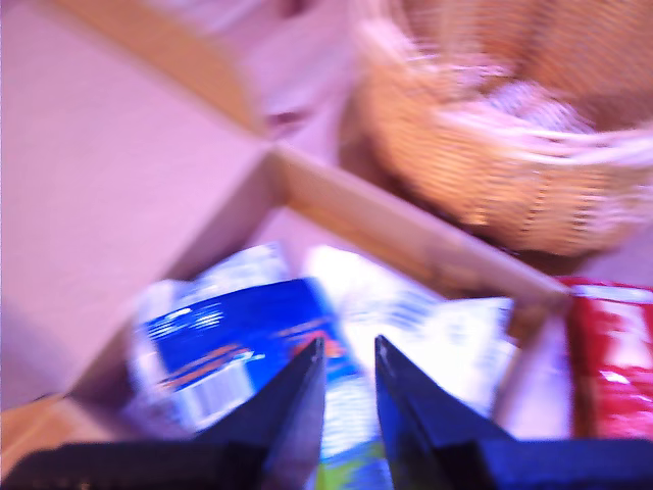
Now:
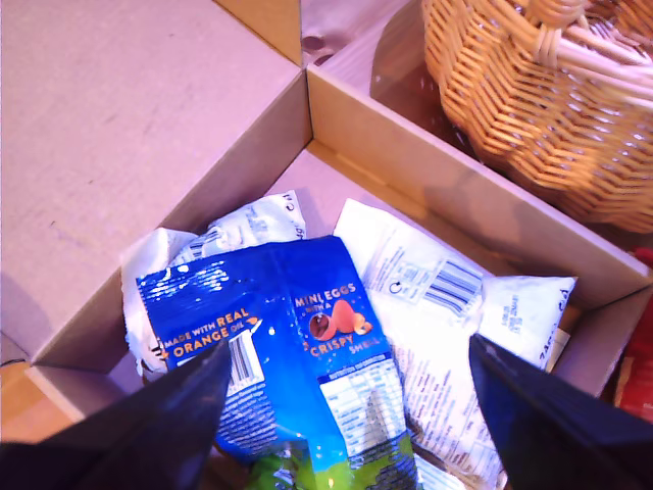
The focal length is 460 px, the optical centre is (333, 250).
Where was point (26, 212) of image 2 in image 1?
[56, 274]
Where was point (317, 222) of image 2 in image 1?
[298, 265]
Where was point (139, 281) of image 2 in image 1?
[148, 324]
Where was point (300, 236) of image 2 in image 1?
[283, 278]
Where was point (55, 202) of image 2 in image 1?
[79, 264]
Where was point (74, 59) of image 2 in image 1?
[92, 150]
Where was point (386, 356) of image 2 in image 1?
[357, 375]
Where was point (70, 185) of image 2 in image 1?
[91, 250]
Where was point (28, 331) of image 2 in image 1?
[59, 370]
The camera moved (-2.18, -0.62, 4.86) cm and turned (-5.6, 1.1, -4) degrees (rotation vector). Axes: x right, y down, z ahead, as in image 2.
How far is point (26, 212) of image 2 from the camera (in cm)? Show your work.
Same point in image 1: (56, 274)
Lens distortion: small
Without the rotation = (56, 274) rotated by (5.6, -1.1, 4) degrees = (44, 209)
Disparity in x = 44 − 26 = 18 px
Pixels from centre = 44 − 333 = -289 px
Depth = (focal length × move right − pixels from centre × move ahead) ÷ disparity = (460 × (-2.18) − (-289) × 4.86) ÷ 18 = (-1002.8 − (-1404.54)) ÷ 18 = 401.74 ÷ 18 = 22.3 cm
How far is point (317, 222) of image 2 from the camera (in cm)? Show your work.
Same point in image 1: (298, 265)
Lens distortion: small
Without the rotation = (298, 265) rotated by (5.6, -1.1, 4) degrees = (290, 217)
Disparity in x = 290 − 317 = -27 px
Pixels from centre = 290 − 333 = -43 px
Depth = (focal length × move right − pixels from centre × move ahead) ÷ disparity = (460 × (-2.18) − (-43) × 4.86) ÷ (-27) = (-1002.8 − (-208.98)) ÷ (-27) = -793.82 ÷ (-27) = 29.4 cm
